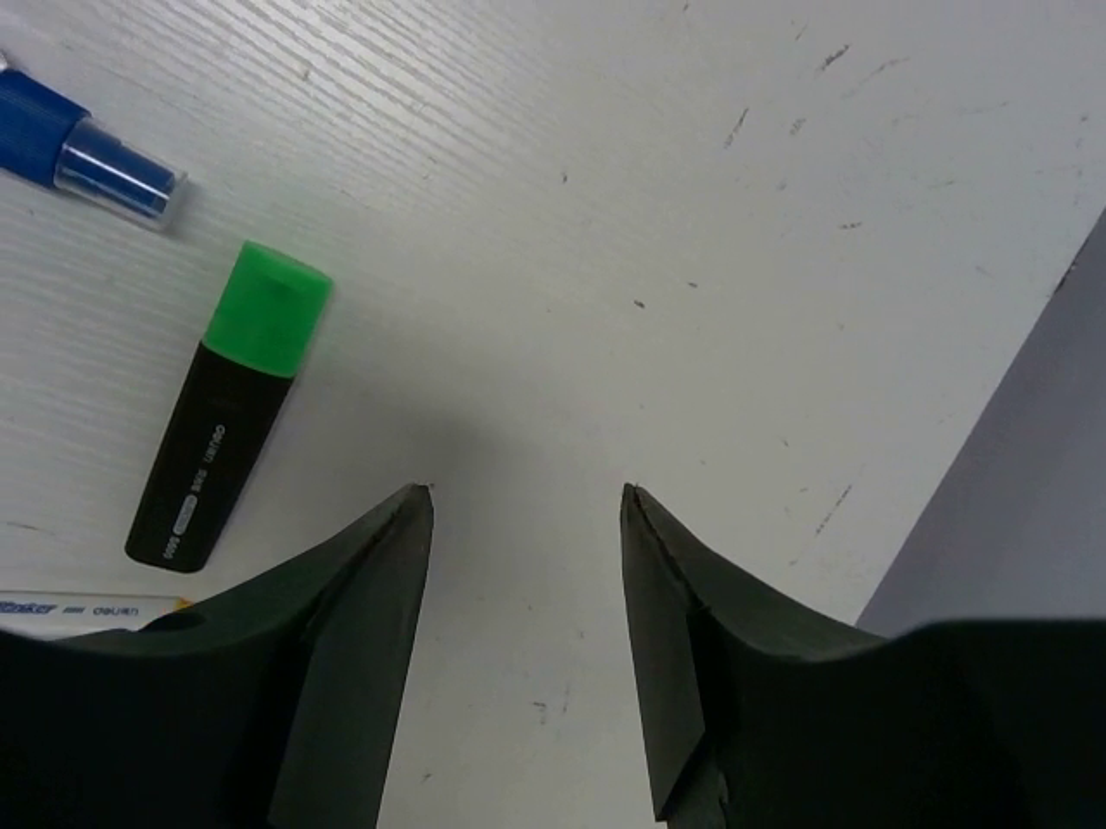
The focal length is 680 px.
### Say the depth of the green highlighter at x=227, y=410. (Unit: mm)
Approx. 197 millimeters.

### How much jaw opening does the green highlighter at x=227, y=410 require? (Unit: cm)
Approx. 2.7 centimeters.

